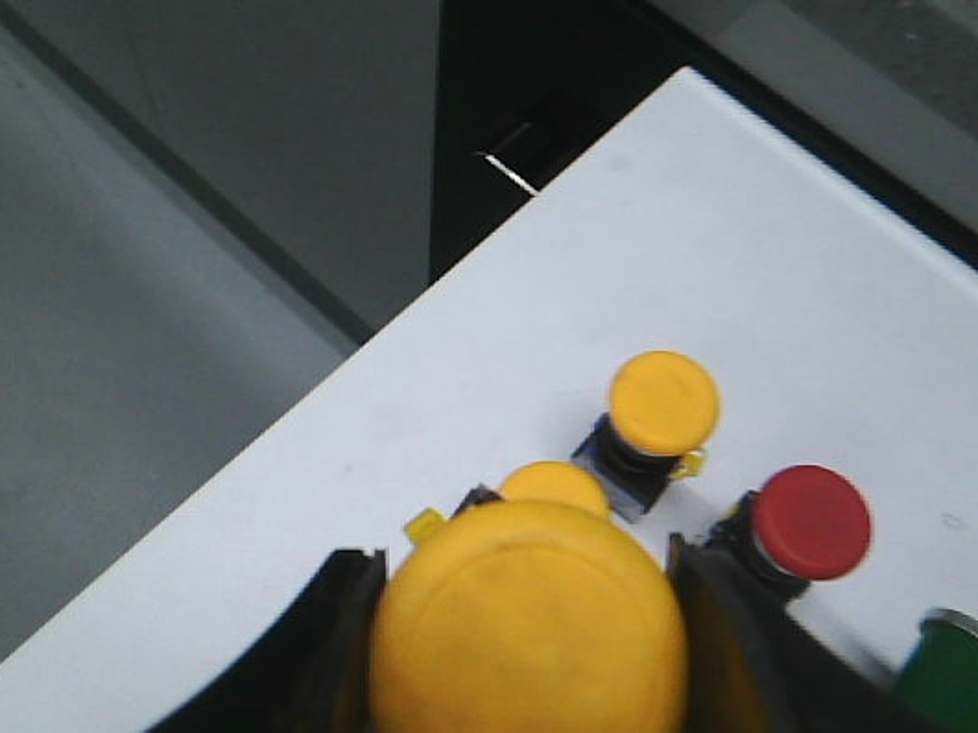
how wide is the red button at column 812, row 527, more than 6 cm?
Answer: No
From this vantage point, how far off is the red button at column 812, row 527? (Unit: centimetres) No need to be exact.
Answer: 29
